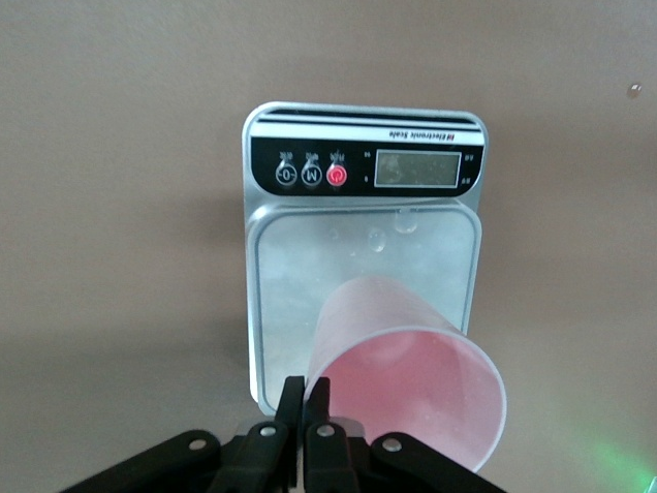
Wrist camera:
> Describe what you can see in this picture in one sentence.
A black gripper is at a pale pink cup that is tipped towards the camera over a silver electronic scale, with a few clear droplets nearby.
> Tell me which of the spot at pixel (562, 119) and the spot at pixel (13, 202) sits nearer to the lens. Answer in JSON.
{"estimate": "spot at pixel (13, 202)"}
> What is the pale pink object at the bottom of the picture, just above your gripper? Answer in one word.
Cup
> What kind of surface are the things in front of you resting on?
They are on a plain, smooth beige-brown surface.
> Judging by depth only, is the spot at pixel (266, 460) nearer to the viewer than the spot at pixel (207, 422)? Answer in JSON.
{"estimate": true}
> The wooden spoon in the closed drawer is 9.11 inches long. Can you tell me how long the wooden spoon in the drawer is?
The wooden spoon is 9.11 inches long.
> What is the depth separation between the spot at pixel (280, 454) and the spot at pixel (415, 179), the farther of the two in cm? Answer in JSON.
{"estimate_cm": 14.0}
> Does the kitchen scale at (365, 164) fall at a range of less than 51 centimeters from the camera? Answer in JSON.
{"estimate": true}
